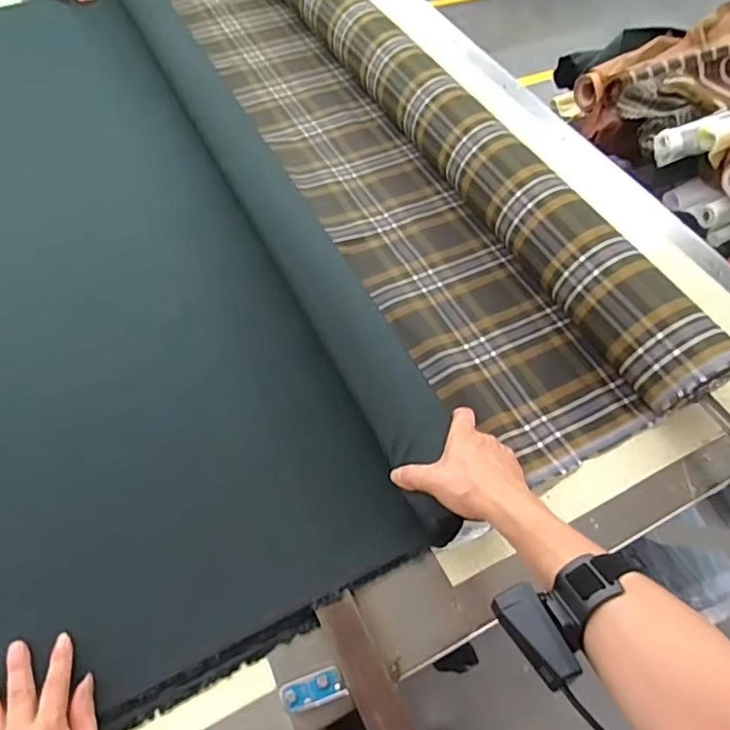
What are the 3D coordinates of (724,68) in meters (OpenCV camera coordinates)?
(1.345, -1.107, 2.052)

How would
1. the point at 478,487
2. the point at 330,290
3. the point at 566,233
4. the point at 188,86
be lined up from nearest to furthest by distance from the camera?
the point at 478,487
the point at 330,290
the point at 566,233
the point at 188,86

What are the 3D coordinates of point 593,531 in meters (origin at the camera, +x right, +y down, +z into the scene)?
(0.259, 0.189, 0.604)

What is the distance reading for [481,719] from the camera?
119.7 cm

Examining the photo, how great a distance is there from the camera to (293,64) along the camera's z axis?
3.665ft

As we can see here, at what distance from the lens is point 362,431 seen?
0.625 m

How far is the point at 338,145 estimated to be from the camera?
965 millimetres

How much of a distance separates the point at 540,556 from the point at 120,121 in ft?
3.585

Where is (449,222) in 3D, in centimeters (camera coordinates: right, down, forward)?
(13.8, -23.4, 87.6)

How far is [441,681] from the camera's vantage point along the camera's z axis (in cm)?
124.8

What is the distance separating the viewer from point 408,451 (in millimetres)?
559

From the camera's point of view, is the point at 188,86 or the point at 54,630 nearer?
the point at 54,630

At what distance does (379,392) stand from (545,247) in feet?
1.074

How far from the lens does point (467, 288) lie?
2.604ft

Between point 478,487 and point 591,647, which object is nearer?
point 591,647

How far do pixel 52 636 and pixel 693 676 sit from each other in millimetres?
550

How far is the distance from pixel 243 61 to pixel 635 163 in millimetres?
1586

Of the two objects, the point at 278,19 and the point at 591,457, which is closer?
the point at 591,457

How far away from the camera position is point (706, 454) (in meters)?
0.691

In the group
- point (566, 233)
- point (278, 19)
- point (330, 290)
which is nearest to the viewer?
point (330, 290)

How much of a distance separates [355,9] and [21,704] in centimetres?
116.4

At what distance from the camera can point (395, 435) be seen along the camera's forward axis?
0.575 meters

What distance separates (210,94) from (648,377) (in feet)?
2.682
